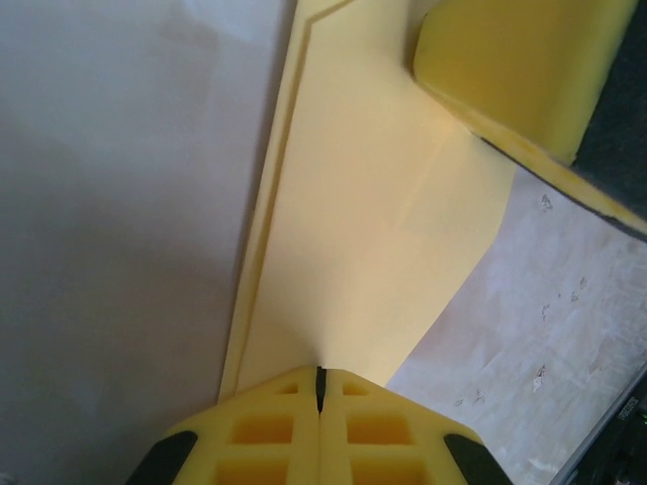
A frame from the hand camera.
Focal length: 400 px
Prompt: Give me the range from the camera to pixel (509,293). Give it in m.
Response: Around 0.155m.

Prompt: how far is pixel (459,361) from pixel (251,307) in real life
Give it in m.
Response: Around 0.093m.

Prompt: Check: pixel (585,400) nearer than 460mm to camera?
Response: Yes.

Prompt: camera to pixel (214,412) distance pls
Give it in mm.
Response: Around 71mm.

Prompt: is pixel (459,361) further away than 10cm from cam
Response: Yes.

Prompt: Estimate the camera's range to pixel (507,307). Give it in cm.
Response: Around 15.7cm.

